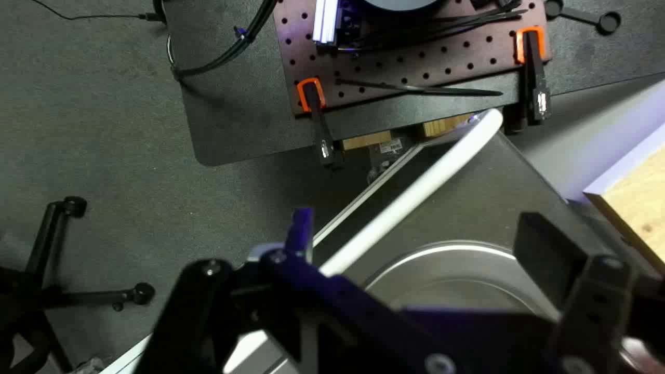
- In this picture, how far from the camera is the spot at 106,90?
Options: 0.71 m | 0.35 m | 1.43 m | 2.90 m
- 1.43 m
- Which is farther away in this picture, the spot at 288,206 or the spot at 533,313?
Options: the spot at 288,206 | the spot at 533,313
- the spot at 288,206
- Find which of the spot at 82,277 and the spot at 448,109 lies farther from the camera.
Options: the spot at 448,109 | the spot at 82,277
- the spot at 82,277
